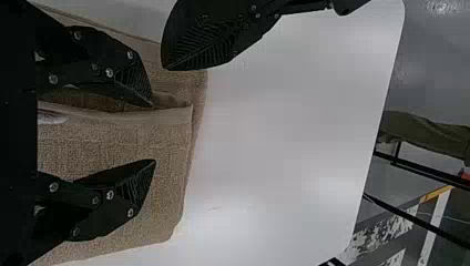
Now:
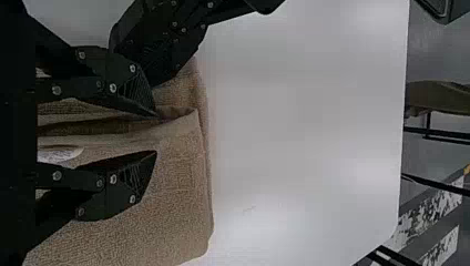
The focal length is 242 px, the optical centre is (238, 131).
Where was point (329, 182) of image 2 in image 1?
[296, 192]
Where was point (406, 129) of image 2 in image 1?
[376, 153]
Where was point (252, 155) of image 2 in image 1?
[229, 156]
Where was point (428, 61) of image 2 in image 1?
[407, 94]
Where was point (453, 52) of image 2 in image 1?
[430, 90]
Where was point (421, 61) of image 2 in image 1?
[402, 93]
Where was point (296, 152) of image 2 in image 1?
[271, 160]
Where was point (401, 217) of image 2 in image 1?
[357, 234]
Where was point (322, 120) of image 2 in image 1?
[300, 134]
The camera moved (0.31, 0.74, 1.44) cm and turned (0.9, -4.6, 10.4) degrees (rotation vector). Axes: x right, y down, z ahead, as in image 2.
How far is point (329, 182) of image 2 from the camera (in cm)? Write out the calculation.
In image 1: (296, 192)
Lens distortion: small
With the camera's turn undone = (296, 192) rotated by (-0.9, 4.6, -10.4) degrees = (328, 184)
Disparity in y = 184 - 182 = 2 px, too small to triangulate
Depth ~ 41.8 cm
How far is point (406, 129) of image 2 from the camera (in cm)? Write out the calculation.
In image 1: (376, 153)
Lens distortion: small
With the camera's turn undone = (376, 153) rotated by (-0.9, 4.6, -10.4) degrees = (405, 130)
Disparity in x = 405 - 406 = -1 px, too small to triangulate
Depth ~ 154.2 cm
